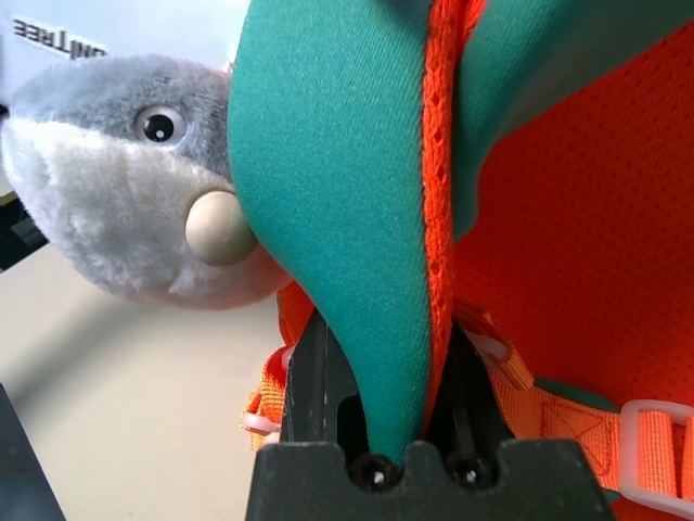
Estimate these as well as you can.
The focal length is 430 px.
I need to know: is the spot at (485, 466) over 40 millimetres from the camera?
yes

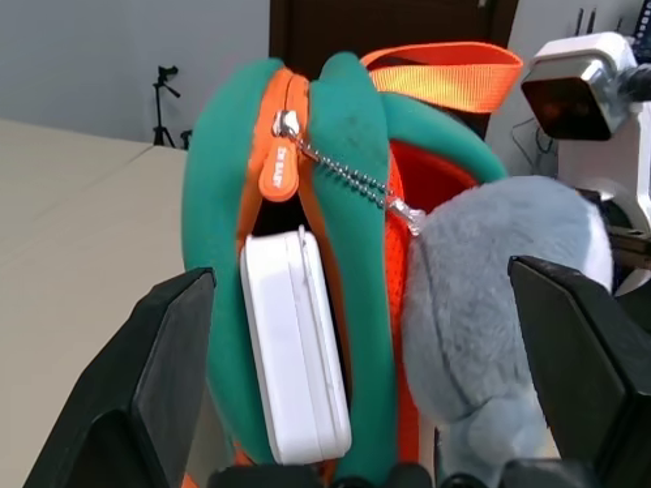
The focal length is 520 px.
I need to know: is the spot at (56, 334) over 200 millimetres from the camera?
yes

